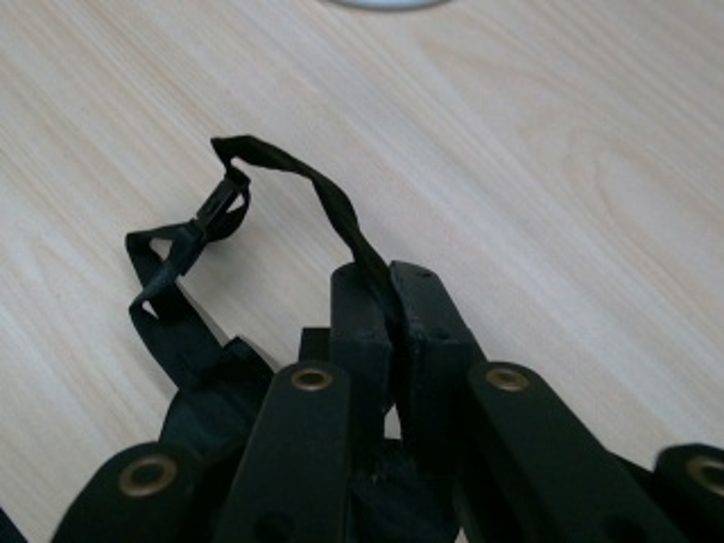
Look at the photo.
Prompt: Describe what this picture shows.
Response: A black robotic gripper holds a thin black strap with a small clasp or slider on it, above a pale wood-grain surface.

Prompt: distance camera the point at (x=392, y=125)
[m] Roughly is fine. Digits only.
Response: 0.21

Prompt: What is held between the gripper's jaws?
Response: A black fabric strap is held between the jaws.

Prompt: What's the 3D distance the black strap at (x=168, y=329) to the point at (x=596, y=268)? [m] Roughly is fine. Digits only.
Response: 0.17

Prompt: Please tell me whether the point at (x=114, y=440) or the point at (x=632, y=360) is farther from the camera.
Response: point at (x=632, y=360)

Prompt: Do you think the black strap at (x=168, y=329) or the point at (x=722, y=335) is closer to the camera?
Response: black strap at (x=168, y=329)

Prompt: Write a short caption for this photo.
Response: Robot gripper pinching a black strap

